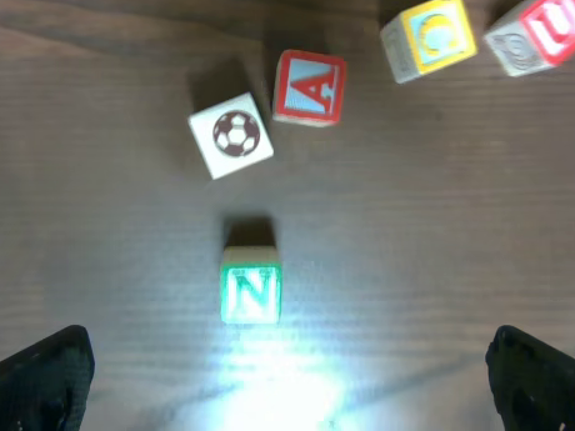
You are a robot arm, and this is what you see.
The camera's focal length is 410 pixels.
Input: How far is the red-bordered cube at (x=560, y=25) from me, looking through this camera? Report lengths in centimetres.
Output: 19.0 cm or so.
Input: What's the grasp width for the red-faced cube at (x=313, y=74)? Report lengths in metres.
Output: Around 0.030 m across.
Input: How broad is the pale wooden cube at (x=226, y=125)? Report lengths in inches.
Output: Roughly 1.2 in.
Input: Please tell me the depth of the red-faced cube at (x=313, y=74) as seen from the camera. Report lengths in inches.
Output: I'd estimate 7.3 in.
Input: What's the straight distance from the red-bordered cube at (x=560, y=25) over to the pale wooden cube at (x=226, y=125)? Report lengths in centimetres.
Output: Around 16.5 cm.
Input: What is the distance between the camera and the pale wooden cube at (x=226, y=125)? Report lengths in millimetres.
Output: Roughly 183 mm from the viewpoint.
